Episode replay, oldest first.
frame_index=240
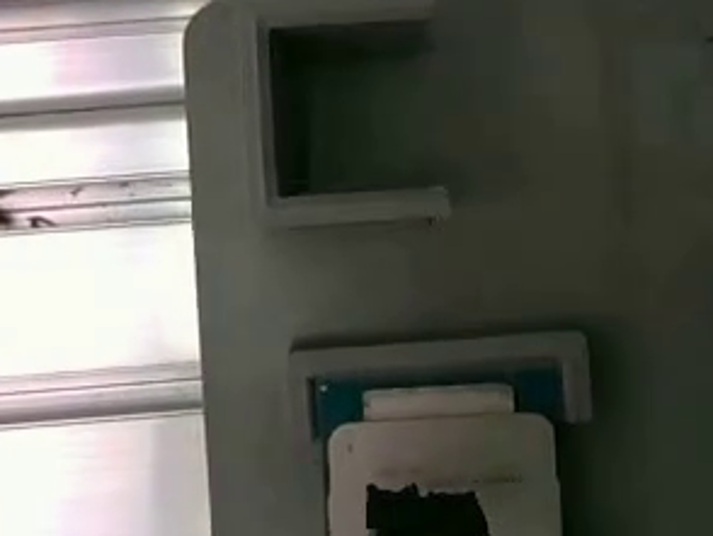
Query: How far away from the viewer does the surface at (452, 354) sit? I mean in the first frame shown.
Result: About 18.6 cm from the camera.
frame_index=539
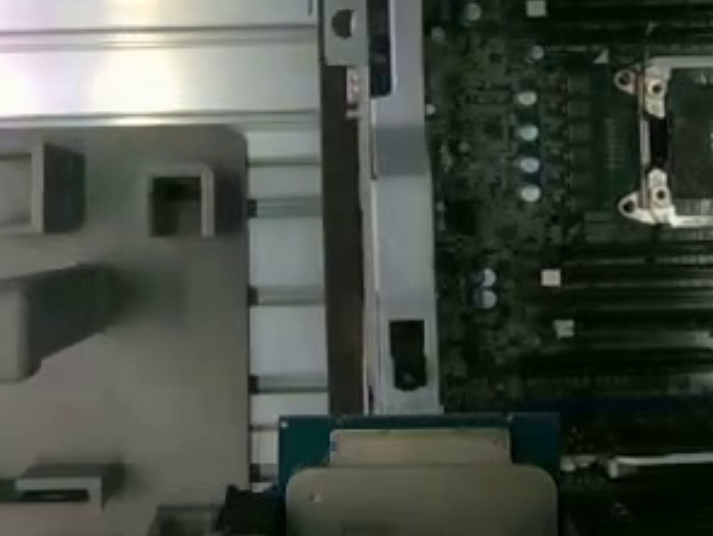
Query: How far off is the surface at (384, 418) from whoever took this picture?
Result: 15.5 cm, roughly.
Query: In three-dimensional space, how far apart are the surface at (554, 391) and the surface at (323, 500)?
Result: Estimated: 29.2 cm.
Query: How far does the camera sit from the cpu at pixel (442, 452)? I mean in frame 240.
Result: Its depth is about 18.4 cm.
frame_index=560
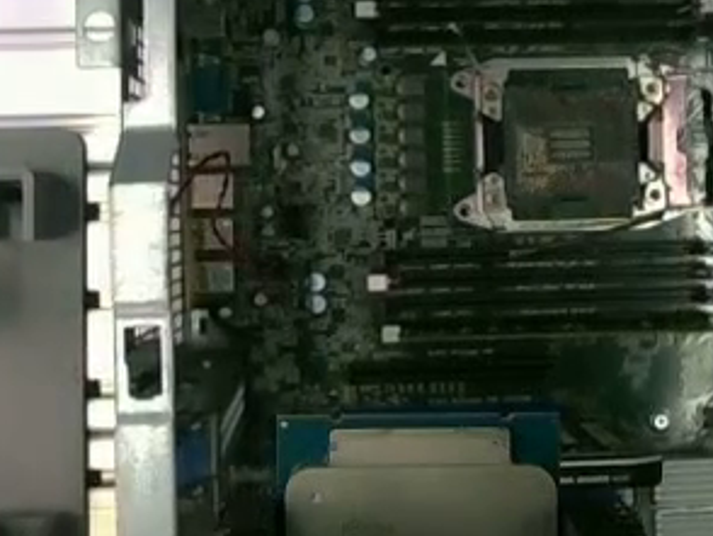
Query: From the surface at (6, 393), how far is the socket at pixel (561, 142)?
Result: My estimate is 26.9 cm.
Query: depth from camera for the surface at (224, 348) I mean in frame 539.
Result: 43.6 cm or so.
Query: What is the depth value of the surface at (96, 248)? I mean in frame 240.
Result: The depth is 20.1 cm.
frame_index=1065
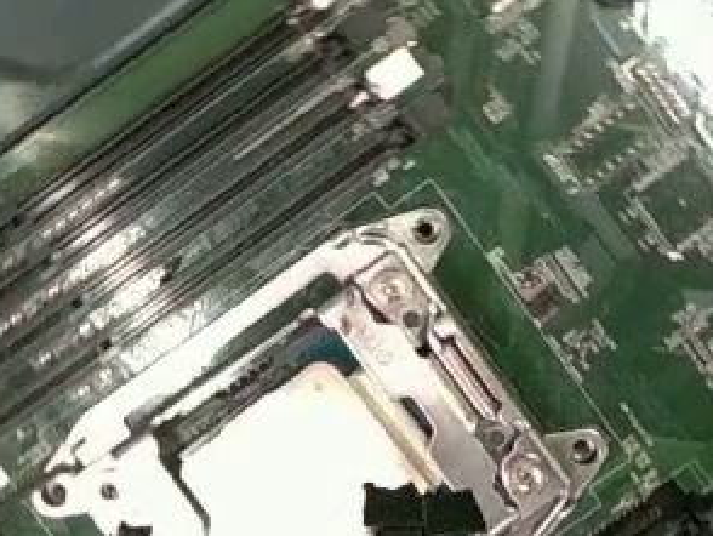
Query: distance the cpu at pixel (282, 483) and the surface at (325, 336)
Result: Best guess: 3.0 cm.
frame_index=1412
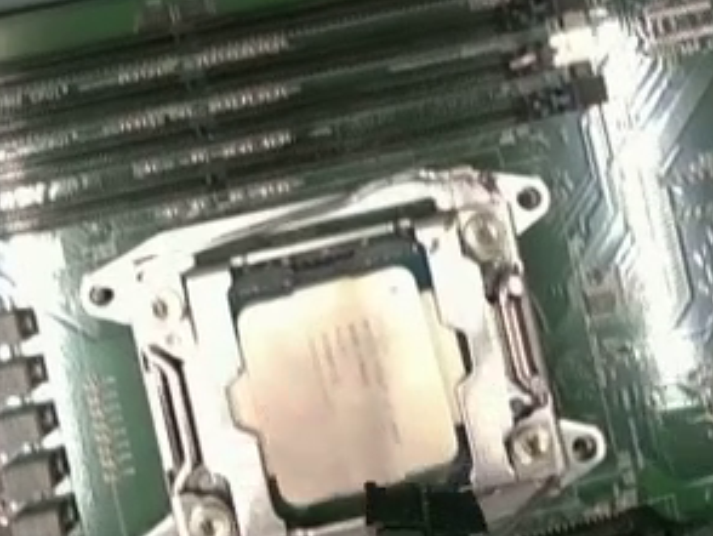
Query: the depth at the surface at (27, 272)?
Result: 20.8 cm, roughly.
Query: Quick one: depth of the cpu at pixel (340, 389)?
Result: 20.5 cm, roughly.
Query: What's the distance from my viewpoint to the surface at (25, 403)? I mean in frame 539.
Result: 43.5 cm from the camera.
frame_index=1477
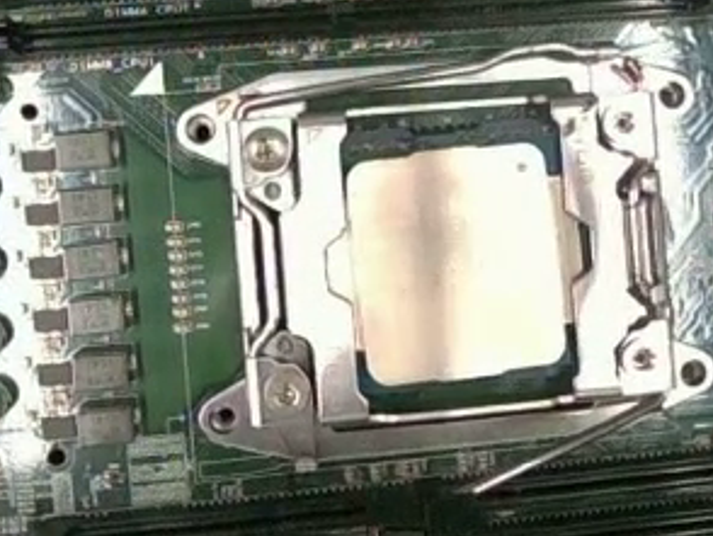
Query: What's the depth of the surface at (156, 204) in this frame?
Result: That's 18.8 cm.
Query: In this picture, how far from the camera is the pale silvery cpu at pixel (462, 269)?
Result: Somewhere near 18.5 cm.
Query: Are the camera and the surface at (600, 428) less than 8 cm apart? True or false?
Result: false
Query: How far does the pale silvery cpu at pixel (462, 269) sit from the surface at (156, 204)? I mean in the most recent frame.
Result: Approximately 6.1 cm.
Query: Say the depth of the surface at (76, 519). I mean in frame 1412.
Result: 21.2 cm or so.
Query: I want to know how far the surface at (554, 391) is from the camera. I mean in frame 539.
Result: I'd estimate 42.5 cm.
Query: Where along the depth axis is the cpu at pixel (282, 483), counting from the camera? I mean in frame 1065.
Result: It's about 19.6 cm away.
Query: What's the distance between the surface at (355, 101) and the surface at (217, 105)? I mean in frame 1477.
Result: I'd say 2.7 cm.
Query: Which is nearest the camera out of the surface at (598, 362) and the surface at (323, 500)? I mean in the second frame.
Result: I'd say the surface at (323, 500).
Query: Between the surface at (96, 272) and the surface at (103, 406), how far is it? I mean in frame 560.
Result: Approximately 6.0 cm.
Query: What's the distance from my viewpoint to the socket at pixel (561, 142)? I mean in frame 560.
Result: Maybe 41.5 cm.
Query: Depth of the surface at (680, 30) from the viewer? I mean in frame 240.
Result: Depth: 19.5 cm.
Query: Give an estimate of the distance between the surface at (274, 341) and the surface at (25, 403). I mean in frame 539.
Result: 11.4 cm
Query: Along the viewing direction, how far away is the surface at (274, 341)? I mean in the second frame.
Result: I'd estimate 44.1 cm.
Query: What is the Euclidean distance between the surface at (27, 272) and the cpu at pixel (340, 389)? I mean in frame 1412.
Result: Somewhere around 7.2 cm.
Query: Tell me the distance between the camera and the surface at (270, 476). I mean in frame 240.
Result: 19.7 cm.
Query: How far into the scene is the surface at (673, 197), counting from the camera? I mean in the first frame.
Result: 19.7 cm.
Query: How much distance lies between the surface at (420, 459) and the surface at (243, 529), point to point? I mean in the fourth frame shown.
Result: My estimate is 3.8 cm.
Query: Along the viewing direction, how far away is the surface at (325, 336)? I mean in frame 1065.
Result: Somewhere near 19.6 cm.
